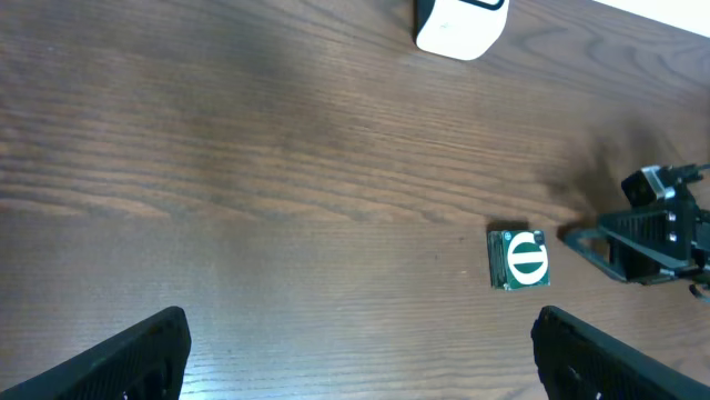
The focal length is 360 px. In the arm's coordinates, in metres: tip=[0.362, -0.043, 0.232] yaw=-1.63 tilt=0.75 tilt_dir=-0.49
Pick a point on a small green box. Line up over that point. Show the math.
Small green box: at (516, 246)
Spot straight below the gripper: (257, 291)
Error right in the image ~ 0.265 m
Error up in the image ~ 0.047 m
Image right, in the arm's axes = (cos(yaw), sin(yaw)) = (cos(-1.63), sin(-1.63)) = (-0.059, -0.998)
Image up, in the arm's axes = (-sin(yaw), cos(yaw)) = (0.998, -0.059)
Move = error right * image right + error up * image up = 0.265 * (-0.059, -0.998) + 0.047 * (0.998, -0.059) = (0.031, -0.267) m
Goal = tip + move = (0.362, -0.043) + (0.031, -0.267) = (0.393, -0.310) m
Distance to move = sqrt(0.031**2 + (-0.267)**2) = 0.269 m
Lined up already (within 0.02 m)? 0.269 >= 0.02, so no
